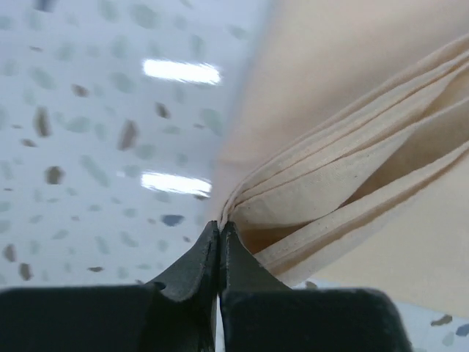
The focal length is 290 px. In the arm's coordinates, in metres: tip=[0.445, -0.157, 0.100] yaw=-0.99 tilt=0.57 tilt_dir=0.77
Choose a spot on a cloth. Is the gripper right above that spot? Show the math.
Cloth: at (349, 136)
Where the gripper would land: (240, 179)
Gap right in the image: about 0.078 m
Gap up in the image: about 0.039 m
Image right, in the arm's axes = (cos(yaw), sin(yaw)) = (cos(-0.99), sin(-0.99)) = (0.549, -0.836)
Image up, in the arm's axes = (-sin(yaw), cos(yaw)) = (0.836, 0.549)
Move = gap right * image right + gap up * image up = 0.078 * (0.549, -0.836) + 0.039 * (0.836, 0.549) = (0.075, -0.044) m
Target = tip + move = (0.445, -0.157) + (0.075, -0.044) = (0.520, -0.201) m
Distance to move = sqrt(0.075^2 + (-0.044)^2) = 0.087 m
Lined up (within 0.02 m)? 0.087 >= 0.02, so no
